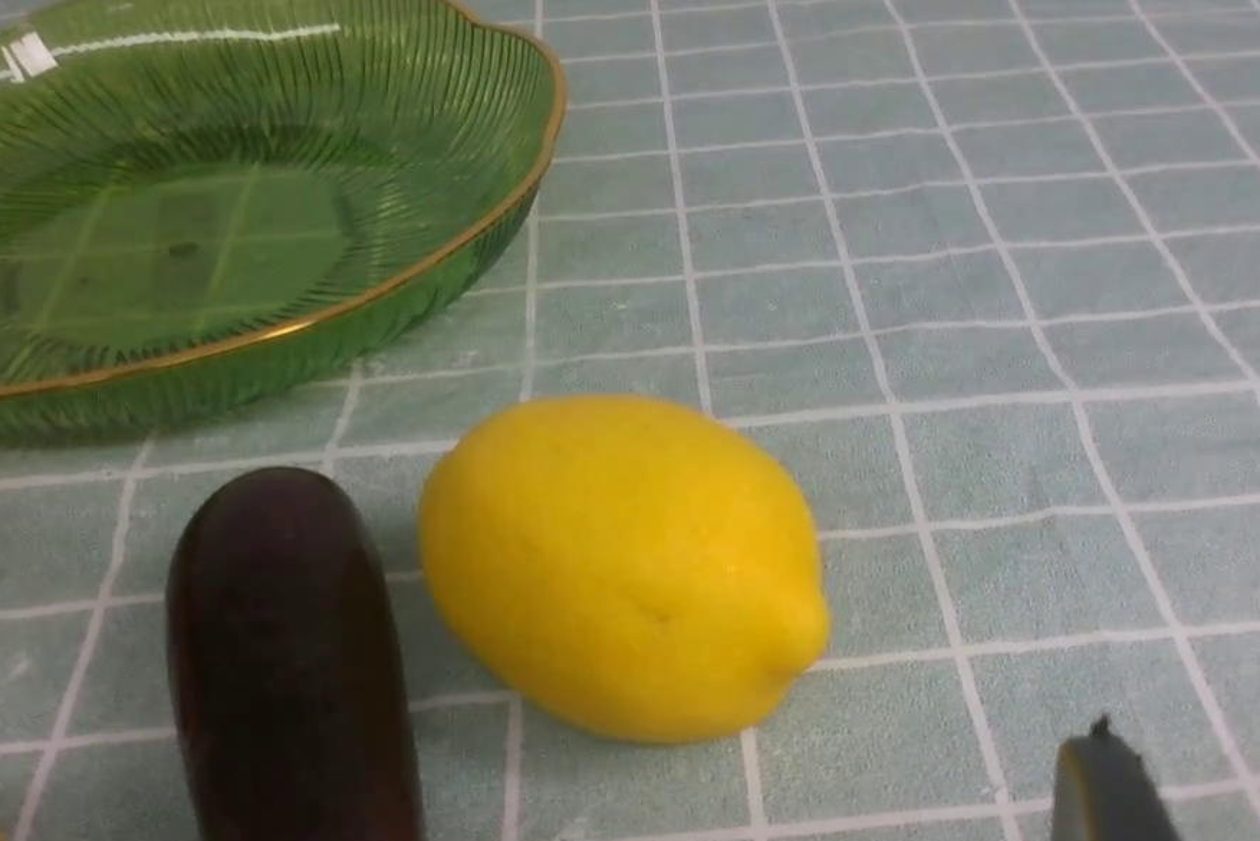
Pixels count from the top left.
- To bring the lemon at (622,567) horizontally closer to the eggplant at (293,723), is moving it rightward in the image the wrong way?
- yes
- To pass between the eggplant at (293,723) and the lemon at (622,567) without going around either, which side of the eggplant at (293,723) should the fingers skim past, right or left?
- right
